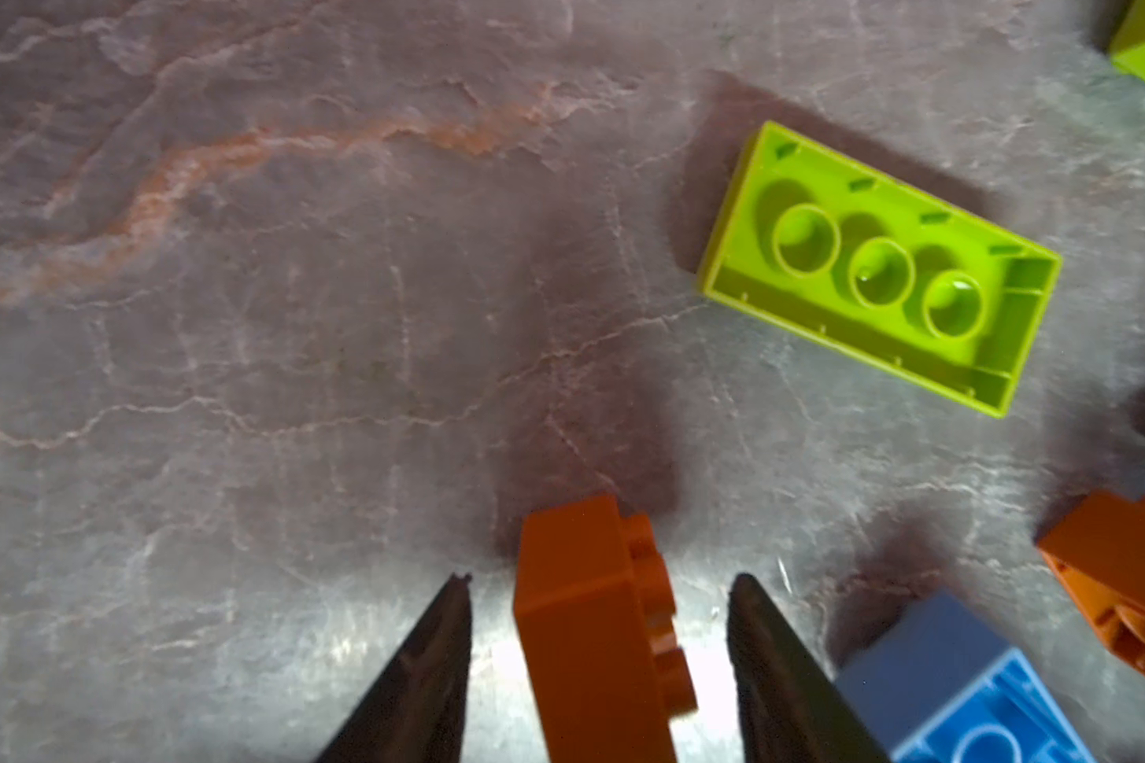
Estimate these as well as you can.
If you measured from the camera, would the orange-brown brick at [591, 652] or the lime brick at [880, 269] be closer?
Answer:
The orange-brown brick is closest.
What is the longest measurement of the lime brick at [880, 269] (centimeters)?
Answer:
About 6.6cm.
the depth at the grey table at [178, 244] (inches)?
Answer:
Maybe 4.1in.
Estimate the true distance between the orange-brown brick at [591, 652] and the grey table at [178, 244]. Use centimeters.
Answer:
roughly 10.4cm
